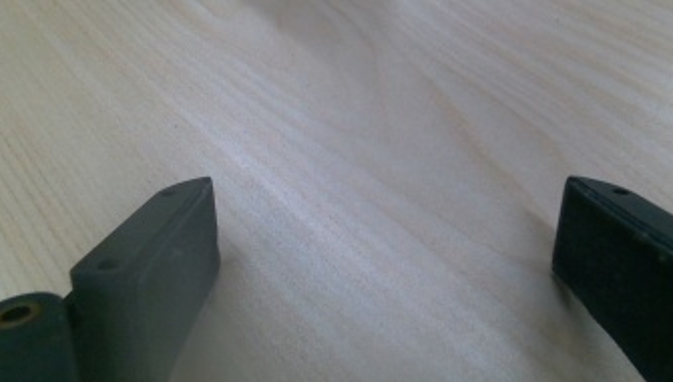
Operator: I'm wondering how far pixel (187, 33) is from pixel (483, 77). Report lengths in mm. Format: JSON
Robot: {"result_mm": 99}
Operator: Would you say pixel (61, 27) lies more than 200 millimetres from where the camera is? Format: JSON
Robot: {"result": false}
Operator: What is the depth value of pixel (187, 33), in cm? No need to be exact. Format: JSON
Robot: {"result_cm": 15}
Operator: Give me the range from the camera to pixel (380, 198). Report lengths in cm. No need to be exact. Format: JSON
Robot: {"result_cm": 12}
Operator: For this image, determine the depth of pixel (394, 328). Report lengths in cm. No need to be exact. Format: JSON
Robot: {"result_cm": 10}
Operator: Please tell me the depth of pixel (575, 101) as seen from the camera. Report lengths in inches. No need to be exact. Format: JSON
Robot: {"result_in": 5}
